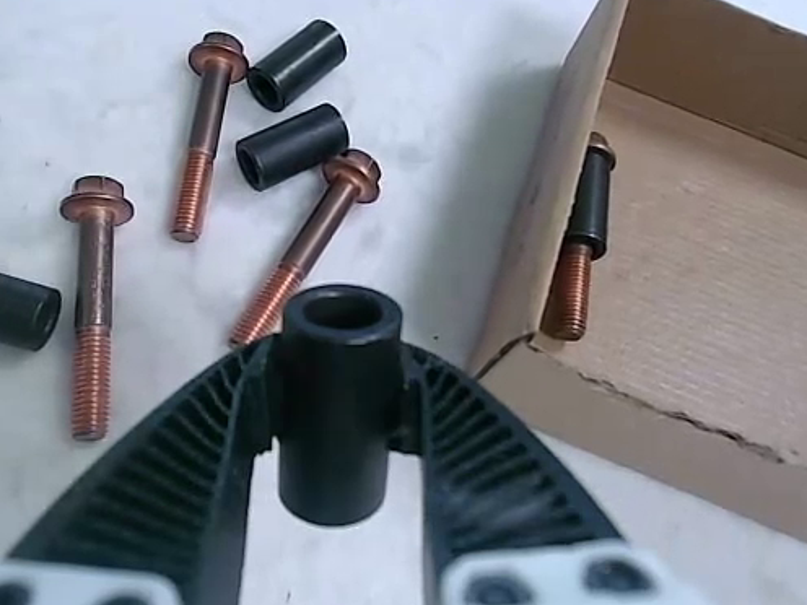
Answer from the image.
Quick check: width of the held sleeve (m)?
0.02
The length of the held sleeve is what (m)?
0.04
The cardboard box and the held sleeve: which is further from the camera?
cardboard box
